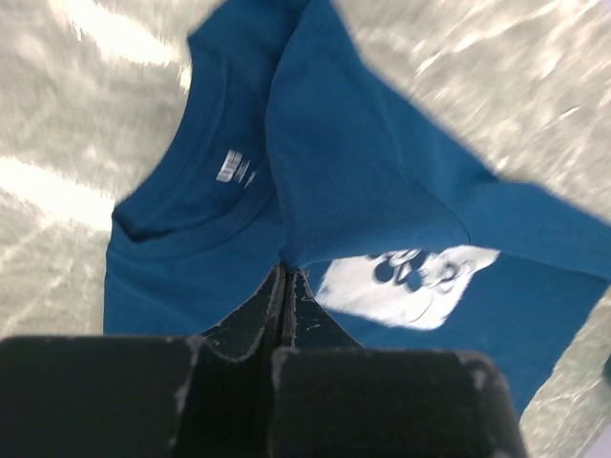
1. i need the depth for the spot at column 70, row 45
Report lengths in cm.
23 cm.
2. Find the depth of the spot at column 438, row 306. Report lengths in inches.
17 in.
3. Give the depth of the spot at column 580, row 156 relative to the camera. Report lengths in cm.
42 cm.
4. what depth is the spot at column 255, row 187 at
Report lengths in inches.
12 in.
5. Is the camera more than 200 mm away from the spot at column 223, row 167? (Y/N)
Y.
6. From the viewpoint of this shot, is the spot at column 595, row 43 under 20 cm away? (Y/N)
N.
